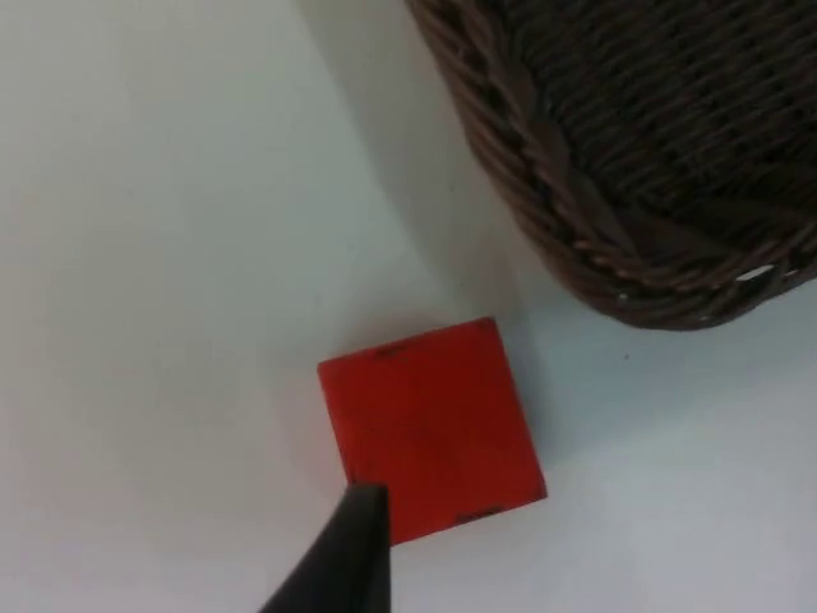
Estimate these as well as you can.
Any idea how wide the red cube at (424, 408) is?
The span of the red cube at (424, 408) from edge to edge is 4.7 cm.
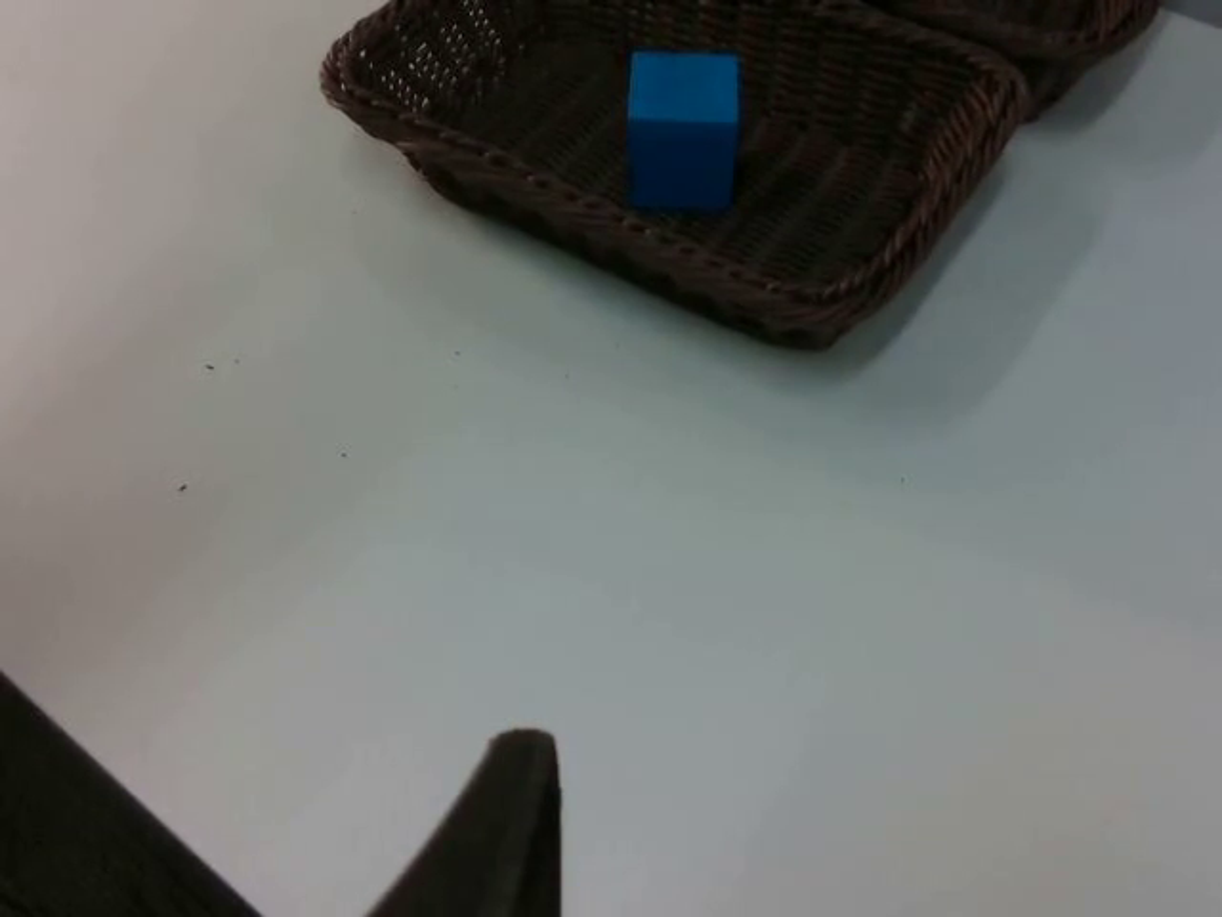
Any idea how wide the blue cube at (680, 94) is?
The span of the blue cube at (680, 94) from edge to edge is 4.8 cm.
